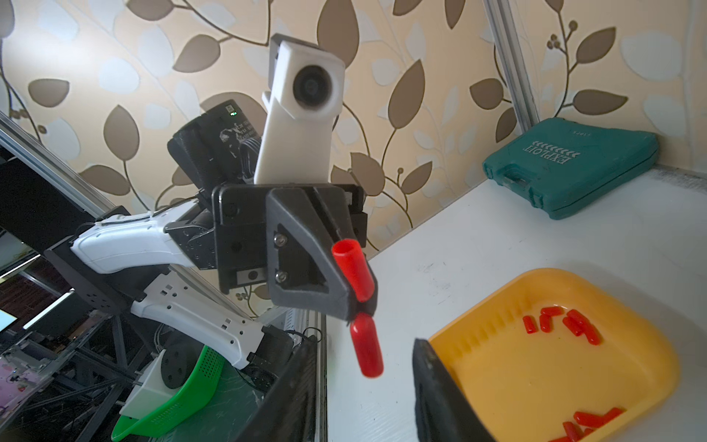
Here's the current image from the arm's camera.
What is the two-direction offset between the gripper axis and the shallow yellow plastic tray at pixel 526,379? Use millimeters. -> It's 214 millimeters right and 231 millimeters down in the gripper's frame.
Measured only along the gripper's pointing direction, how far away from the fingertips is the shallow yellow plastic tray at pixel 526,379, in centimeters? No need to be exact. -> 14 centimeters or so.
